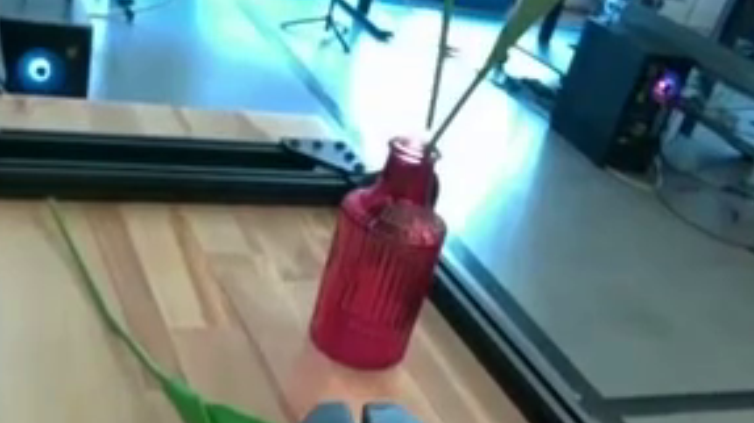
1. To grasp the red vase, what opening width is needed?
Roughly 5.8 cm.
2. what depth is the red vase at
Roughly 45.6 cm.
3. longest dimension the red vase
Roughly 12.8 cm.
